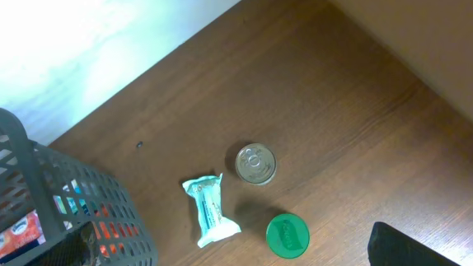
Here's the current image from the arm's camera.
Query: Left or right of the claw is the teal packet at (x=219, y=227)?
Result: left
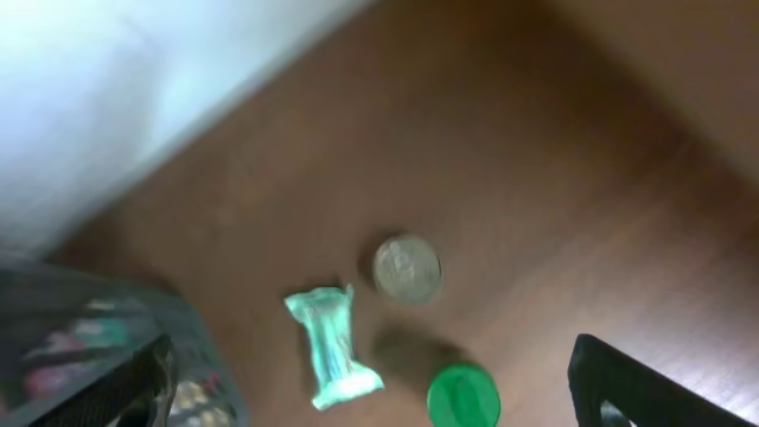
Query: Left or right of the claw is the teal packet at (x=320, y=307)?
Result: left
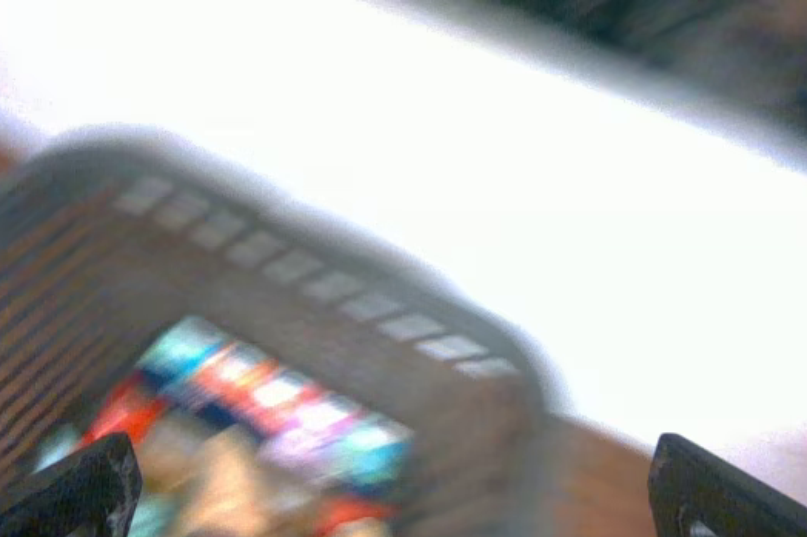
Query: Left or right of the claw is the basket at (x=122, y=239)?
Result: left
